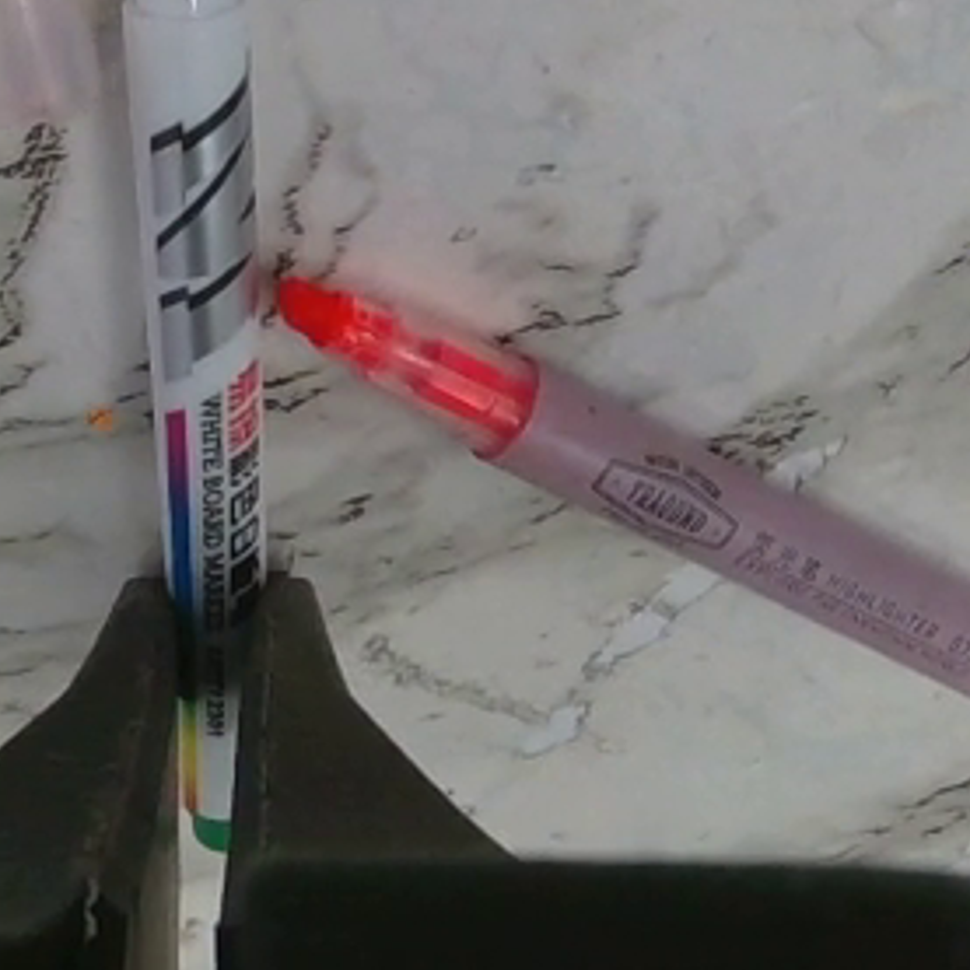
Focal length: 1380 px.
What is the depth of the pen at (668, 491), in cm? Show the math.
Physical size ≈ 1.0 cm
Endpoints: (648, 533), (693, 441)
Apparent size = √((693 - 648)² + (533 - 441)²) = 102 px
Depth = focal length × physical size / apparent size = 1380 × 1.0 / 102 = 13.5 cm
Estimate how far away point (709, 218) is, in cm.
13.0
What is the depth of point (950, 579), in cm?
15.4
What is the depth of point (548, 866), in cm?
3.4
